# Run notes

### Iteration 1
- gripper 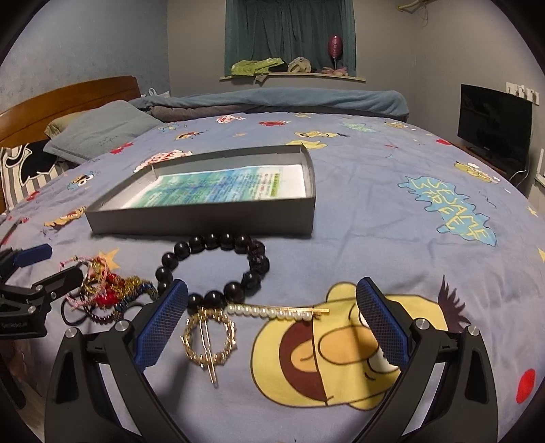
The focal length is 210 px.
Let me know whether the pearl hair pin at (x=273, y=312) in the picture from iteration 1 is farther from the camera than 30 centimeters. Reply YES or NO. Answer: NO

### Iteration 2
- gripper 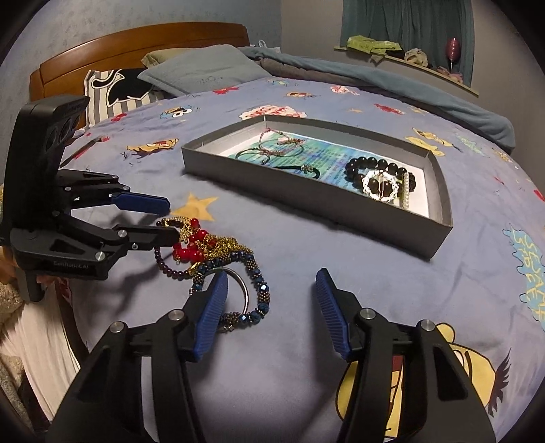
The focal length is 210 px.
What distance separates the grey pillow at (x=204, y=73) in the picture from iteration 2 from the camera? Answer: Around 76.8 centimeters
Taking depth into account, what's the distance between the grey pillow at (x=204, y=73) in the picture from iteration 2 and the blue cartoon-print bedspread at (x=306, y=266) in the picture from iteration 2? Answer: Around 102.5 centimeters
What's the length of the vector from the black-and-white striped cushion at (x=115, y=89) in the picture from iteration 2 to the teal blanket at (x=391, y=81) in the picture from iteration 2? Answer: Around 142.2 centimeters
